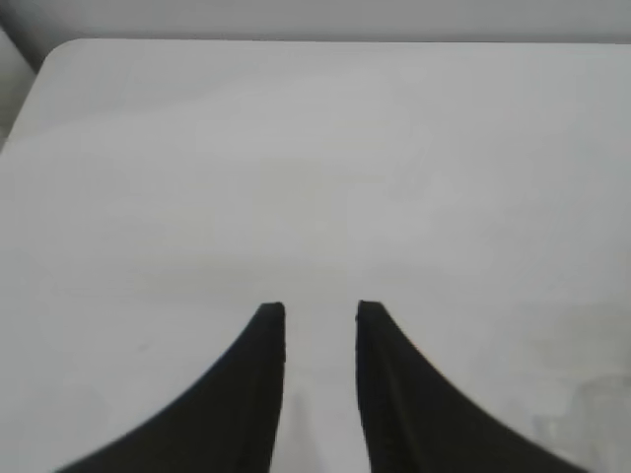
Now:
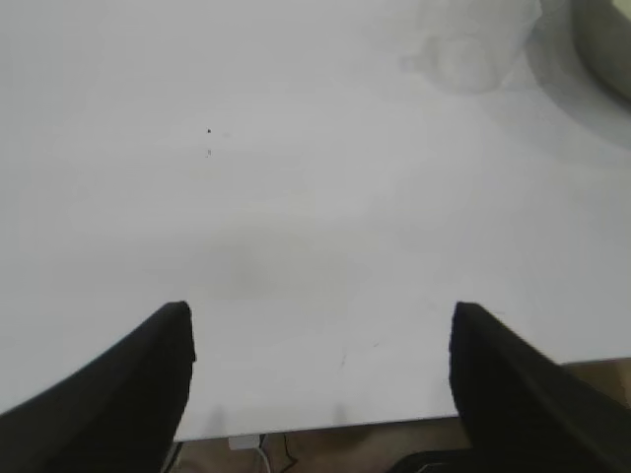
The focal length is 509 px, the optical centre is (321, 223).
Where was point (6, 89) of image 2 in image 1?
out of view
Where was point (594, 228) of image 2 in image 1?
out of view
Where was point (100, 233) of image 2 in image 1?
out of view
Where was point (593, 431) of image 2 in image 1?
on the gripper
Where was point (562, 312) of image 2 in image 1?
out of view
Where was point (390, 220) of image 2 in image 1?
out of view
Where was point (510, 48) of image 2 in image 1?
out of view
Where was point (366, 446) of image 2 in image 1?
out of view
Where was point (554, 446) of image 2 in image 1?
on the gripper
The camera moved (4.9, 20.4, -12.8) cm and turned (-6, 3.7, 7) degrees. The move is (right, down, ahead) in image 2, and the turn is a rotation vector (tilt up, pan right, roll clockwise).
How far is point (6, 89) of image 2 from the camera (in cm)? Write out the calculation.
In image 1: out of view, so can't triangulate
Depth by eye ≈ 41.4 cm
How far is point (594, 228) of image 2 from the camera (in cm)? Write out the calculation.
In image 1: out of view, so can't triangulate
Depth by eye ≈ 36.3 cm
